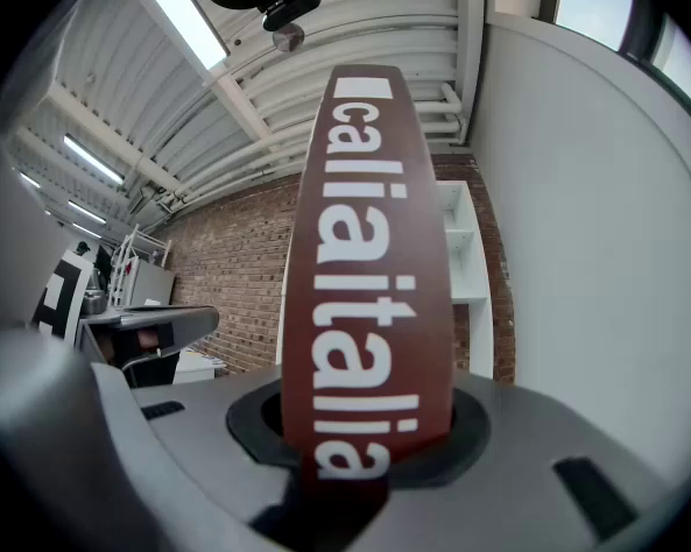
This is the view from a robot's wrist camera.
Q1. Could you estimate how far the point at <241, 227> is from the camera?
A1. 1671 mm

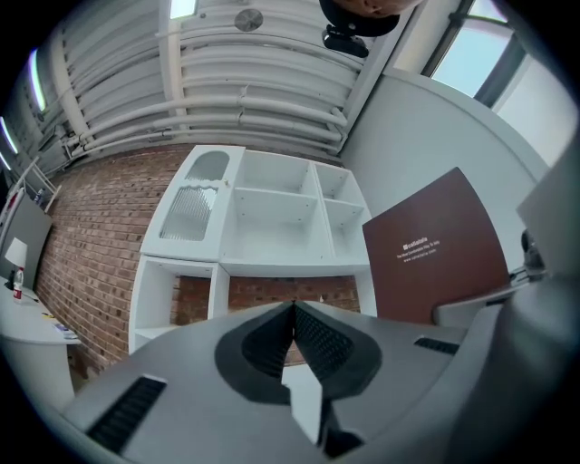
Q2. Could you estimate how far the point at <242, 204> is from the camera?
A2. 633 mm

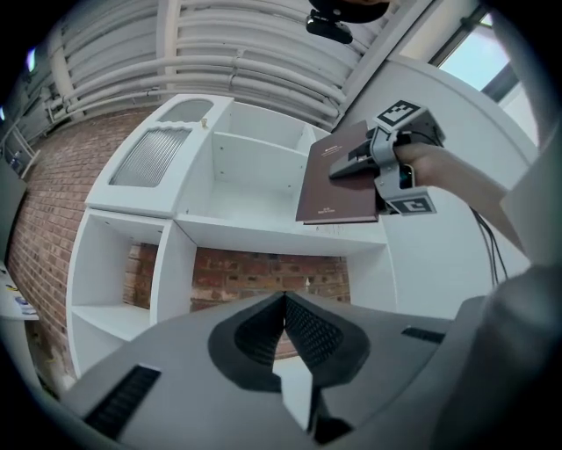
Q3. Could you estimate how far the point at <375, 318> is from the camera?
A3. 55 mm

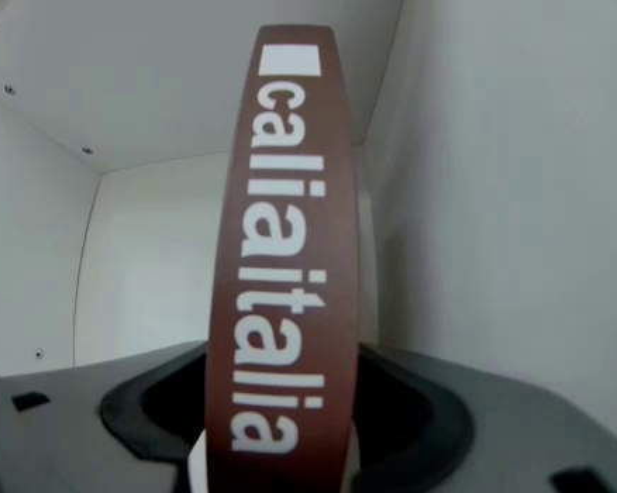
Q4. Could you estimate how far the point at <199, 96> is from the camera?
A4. 147 mm

